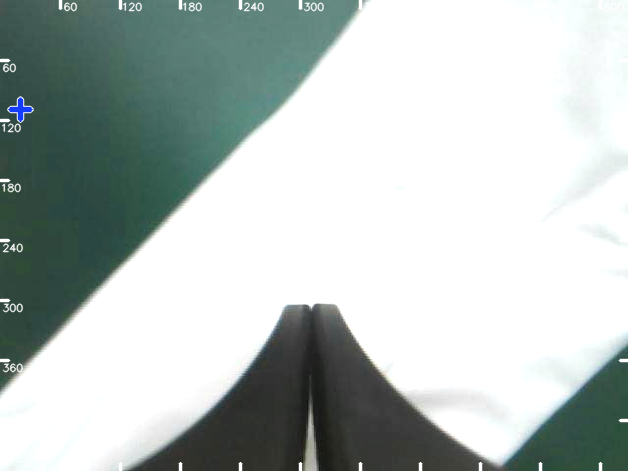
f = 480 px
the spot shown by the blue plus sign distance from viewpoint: 0.168 metres
